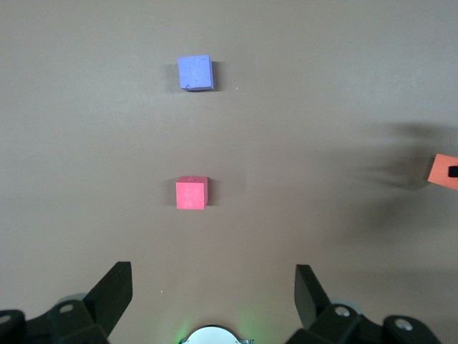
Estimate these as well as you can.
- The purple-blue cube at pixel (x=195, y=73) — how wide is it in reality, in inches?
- ~2.6 inches
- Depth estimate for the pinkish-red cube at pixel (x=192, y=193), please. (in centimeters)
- ~58.9 centimeters
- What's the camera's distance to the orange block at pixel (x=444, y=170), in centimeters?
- ~56.0 centimeters
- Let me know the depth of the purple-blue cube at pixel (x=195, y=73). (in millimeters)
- ~540 millimeters
